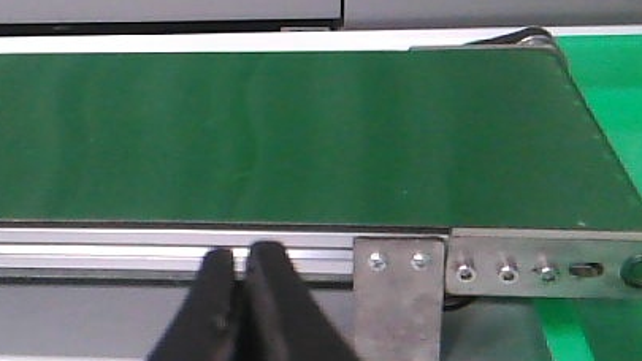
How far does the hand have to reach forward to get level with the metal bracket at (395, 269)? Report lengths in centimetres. 14.7
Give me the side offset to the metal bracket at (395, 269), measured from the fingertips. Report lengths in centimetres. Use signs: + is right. 5.6
